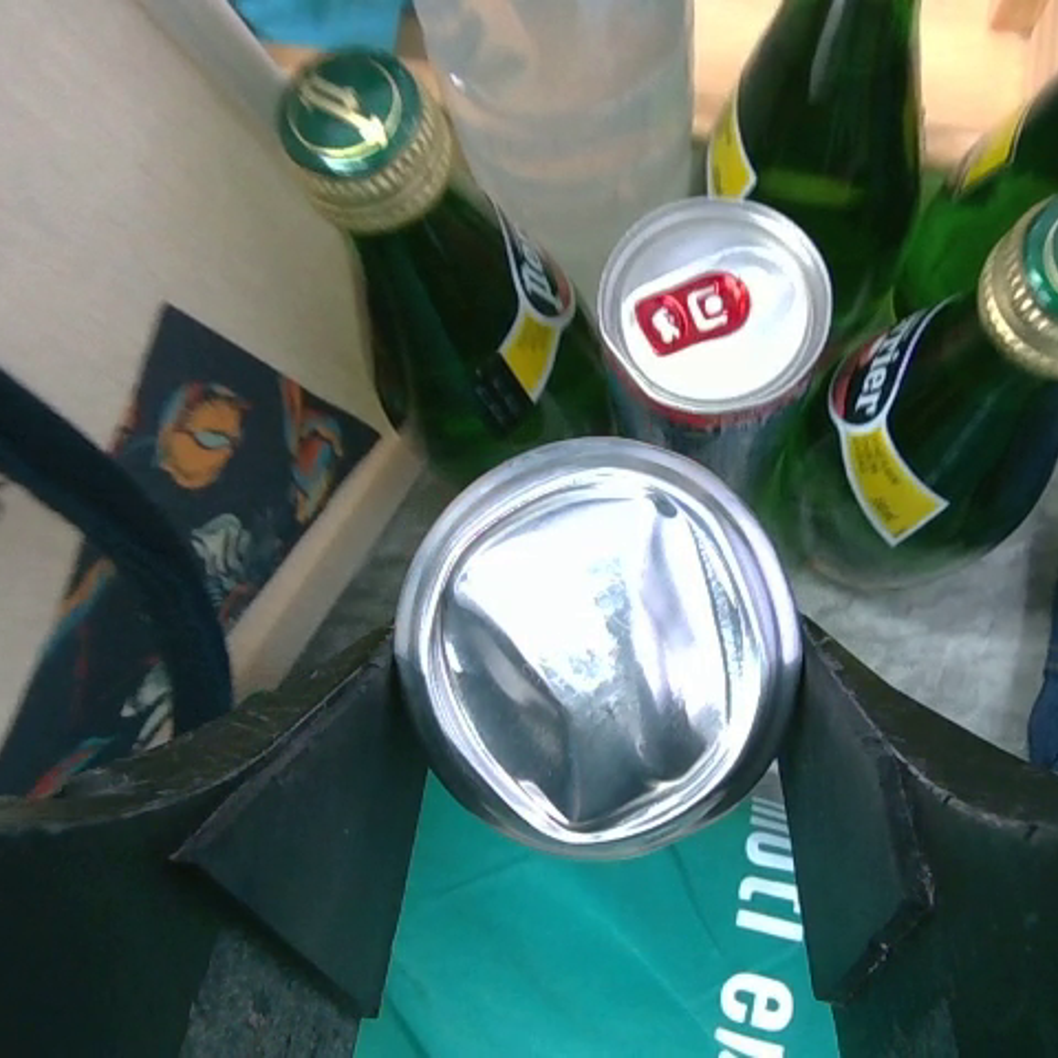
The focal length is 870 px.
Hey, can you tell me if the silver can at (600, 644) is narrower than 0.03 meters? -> no
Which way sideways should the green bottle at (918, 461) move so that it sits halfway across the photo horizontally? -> left
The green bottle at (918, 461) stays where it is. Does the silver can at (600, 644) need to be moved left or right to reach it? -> right
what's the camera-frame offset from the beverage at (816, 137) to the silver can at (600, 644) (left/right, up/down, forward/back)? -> 0.047 meters to the left, then 0.107 meters down, then 0.091 meters back
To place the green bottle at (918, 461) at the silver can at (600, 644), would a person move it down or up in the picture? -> down
